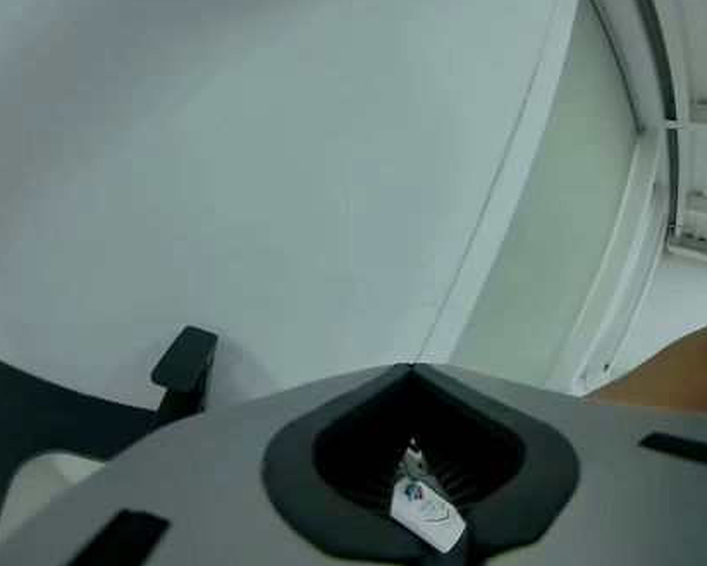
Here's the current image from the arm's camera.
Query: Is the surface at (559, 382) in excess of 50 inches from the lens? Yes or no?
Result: yes
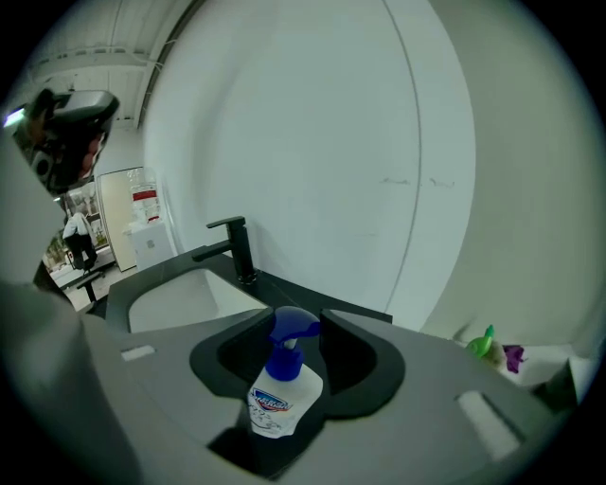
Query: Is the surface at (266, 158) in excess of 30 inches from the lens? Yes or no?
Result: no
